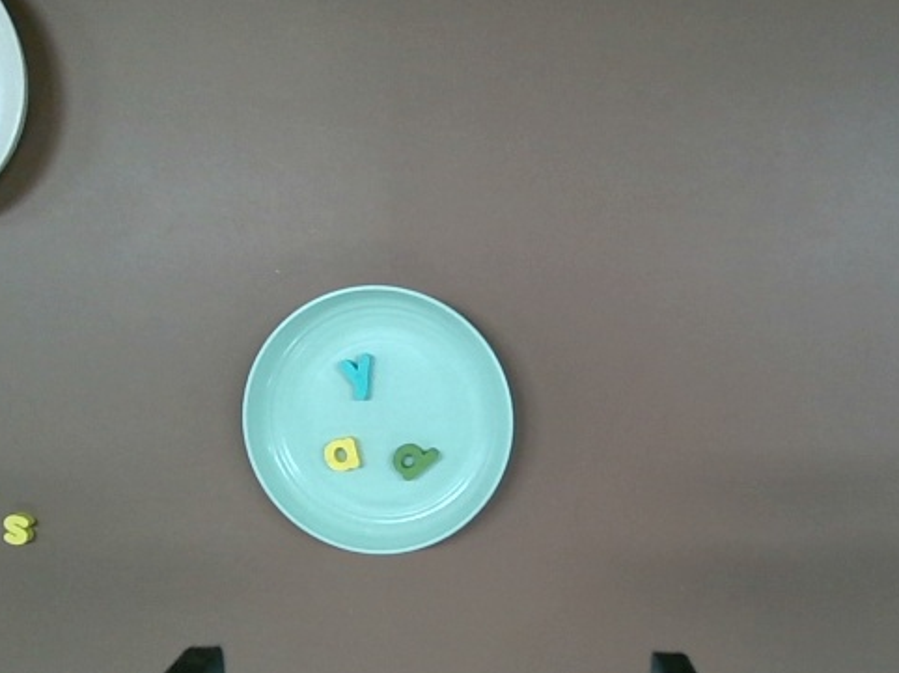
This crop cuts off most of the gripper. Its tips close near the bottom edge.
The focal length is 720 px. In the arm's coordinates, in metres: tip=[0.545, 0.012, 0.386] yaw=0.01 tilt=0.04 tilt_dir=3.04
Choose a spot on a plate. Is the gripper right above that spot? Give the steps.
Plate: pixel (439, 394)
Where the gripper would land: (494, 430)
Gap right in the image ≈ -0.042 m
Gap up in the image ≈ 0.026 m
Image right, in the arm's axes = (cos(yaw), sin(yaw)) = (cos(0.01), sin(0.01)) = (1.000, 0.010)
Image up, in the arm's axes = (-sin(yaw), cos(yaw)) = (-0.010, 1.000)
Move = gap right × image right + gap up × image up = -0.042 × (1.000, 0.010) + 0.026 × (-0.010, 1.000) = (-0.042, 0.026) m
Target = tip + move = (0.545, 0.012) + (-0.042, 0.026) = (0.503, 0.038) m
Distance to move = √((-0.042)² + 0.026²) = 0.049 m
Lined up (within 0.02 m)? 0.049 ≥ 0.02, so no
